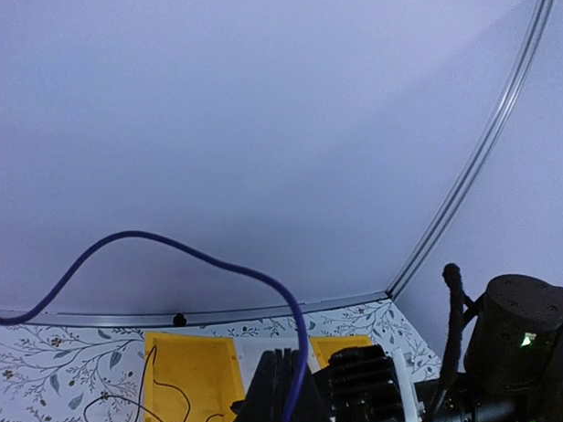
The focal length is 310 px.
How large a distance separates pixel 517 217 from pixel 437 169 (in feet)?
0.720

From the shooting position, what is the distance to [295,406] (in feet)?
0.210

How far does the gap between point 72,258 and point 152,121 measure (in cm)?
22.6

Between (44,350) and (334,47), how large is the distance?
1.872 ft

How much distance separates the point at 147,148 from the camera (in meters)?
0.331

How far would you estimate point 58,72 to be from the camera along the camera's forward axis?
9.36 inches

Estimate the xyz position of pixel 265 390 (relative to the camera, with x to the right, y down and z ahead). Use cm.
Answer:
(-0.4, 4.5, 7.0)

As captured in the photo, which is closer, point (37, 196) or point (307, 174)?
point (37, 196)

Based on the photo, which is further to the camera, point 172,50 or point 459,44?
point 459,44

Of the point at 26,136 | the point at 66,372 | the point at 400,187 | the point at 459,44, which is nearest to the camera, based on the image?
the point at 26,136

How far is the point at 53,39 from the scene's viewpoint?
21.6 cm

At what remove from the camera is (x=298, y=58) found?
1.121 ft

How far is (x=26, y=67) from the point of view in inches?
8.52

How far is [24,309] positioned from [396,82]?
683 millimetres

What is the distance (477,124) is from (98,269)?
2.510ft

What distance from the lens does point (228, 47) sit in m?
0.302

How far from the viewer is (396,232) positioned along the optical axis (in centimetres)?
65.1

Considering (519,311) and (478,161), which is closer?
(519,311)

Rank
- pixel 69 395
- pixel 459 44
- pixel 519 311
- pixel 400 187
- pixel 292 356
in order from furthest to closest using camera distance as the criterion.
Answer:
1. pixel 400 187
2. pixel 459 44
3. pixel 69 395
4. pixel 519 311
5. pixel 292 356

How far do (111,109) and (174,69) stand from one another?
0.079 meters

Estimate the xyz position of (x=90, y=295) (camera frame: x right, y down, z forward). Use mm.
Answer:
(-297, 133, 411)

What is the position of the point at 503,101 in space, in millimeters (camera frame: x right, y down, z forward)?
(502, -244, 552)

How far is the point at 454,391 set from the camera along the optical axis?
0.527 feet
